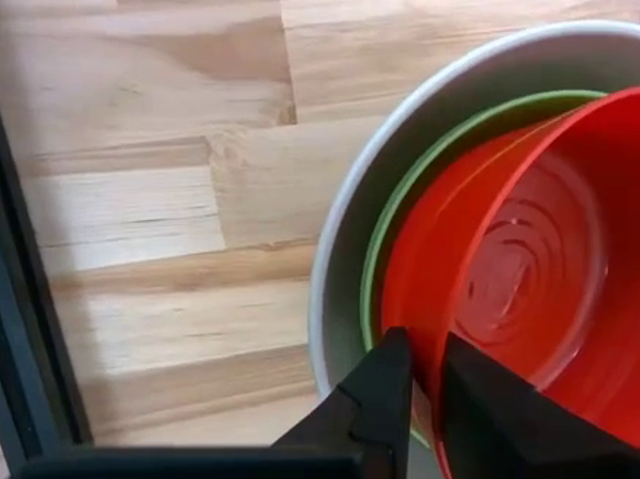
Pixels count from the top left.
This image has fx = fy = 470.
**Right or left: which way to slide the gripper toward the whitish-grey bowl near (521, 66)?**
right

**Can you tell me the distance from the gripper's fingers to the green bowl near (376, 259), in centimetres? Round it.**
3 centimetres

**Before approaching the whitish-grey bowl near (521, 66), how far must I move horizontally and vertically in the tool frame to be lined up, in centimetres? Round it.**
3 centimetres to the right, 6 centimetres up

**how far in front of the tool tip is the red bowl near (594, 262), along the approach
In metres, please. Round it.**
0.05 metres

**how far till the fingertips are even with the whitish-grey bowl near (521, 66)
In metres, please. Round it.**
0.05 metres

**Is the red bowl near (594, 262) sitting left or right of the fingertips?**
right

